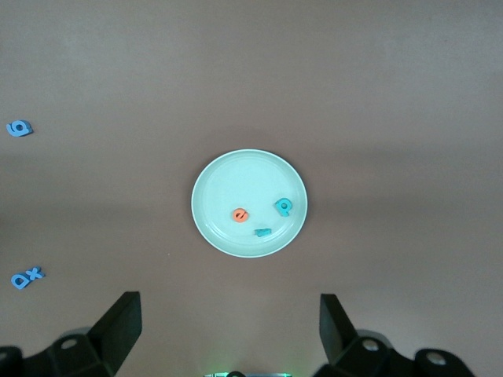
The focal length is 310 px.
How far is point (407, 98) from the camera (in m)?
0.492
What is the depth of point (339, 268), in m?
0.587
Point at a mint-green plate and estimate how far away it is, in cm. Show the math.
Position in the image: (248, 180)
Edge pixels: (192, 203), (306, 203)
Size in pixels = 306 - 192 = 114 px
Real size ≈ 19.7 cm
Depth = focal length * real size / size in pixels = 310 * 19.7 / 114 = 53.6 cm
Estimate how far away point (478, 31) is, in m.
0.462
